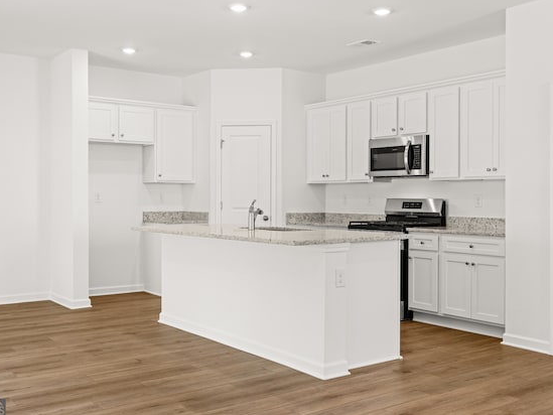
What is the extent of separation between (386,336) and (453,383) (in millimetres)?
654

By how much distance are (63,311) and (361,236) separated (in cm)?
361

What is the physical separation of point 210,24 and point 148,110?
7.07 feet

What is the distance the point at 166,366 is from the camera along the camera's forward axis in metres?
4.32

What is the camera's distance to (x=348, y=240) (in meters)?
4.09

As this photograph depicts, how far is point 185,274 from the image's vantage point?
558 centimetres

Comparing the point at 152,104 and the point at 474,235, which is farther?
the point at 152,104

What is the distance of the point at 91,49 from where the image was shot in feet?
21.6

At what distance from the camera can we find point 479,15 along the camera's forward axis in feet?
17.3

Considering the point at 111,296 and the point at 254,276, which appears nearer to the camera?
the point at 254,276

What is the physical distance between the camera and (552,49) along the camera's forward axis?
15.6 feet

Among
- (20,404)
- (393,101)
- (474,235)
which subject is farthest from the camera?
(393,101)

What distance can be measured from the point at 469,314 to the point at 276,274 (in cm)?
202

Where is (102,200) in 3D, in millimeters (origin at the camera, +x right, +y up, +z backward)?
(-2129, 80, -7568)

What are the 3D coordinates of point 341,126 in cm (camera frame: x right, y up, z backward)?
(75, 93, -718)

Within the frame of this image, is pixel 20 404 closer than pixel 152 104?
Yes

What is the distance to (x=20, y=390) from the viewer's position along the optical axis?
148 inches

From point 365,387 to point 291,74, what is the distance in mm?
4606

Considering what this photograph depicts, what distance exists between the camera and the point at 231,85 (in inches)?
300

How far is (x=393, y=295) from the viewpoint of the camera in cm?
455

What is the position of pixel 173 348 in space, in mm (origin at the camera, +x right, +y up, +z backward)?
(-802, -1096, -4849)

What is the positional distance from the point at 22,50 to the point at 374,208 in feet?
14.0

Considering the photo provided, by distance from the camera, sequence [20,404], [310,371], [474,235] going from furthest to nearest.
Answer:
[474,235] > [310,371] > [20,404]
